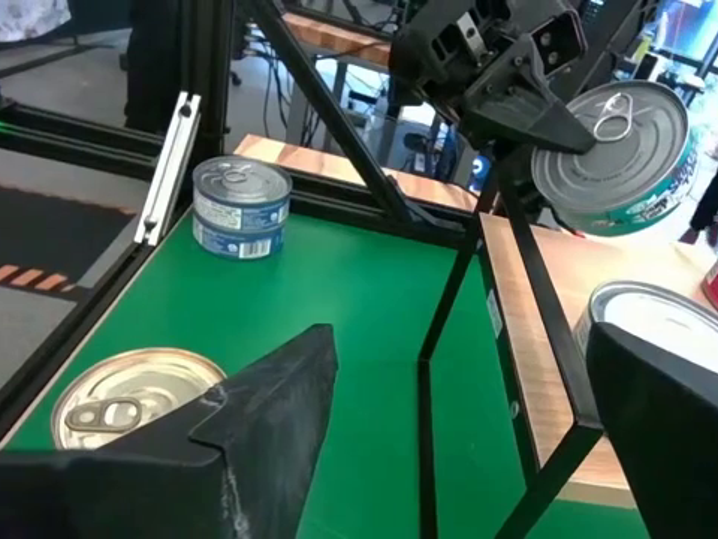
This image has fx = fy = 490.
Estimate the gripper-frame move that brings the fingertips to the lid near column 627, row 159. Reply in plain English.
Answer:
Along the gripper's own axes, the lid near column 627, row 159 is offset from the fingertips by 0.096 meters right, 0.017 meters up and 0.167 meters forward.
